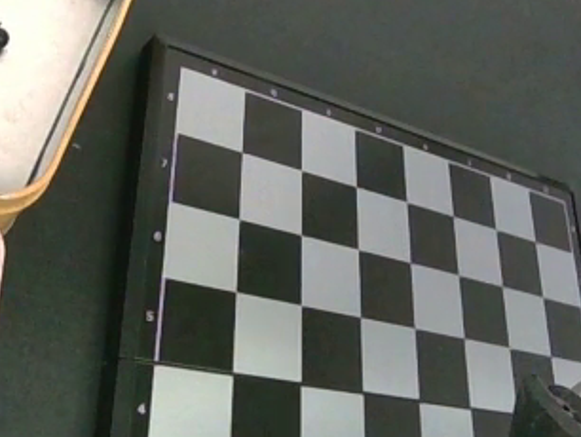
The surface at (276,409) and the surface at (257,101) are 13.5 cm apart.
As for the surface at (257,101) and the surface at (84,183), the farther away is the surface at (257,101).
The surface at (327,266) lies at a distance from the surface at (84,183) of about 11.1 cm.
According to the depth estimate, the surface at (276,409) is 29.4 cm from the camera.
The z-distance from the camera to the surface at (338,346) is 32.1 cm.
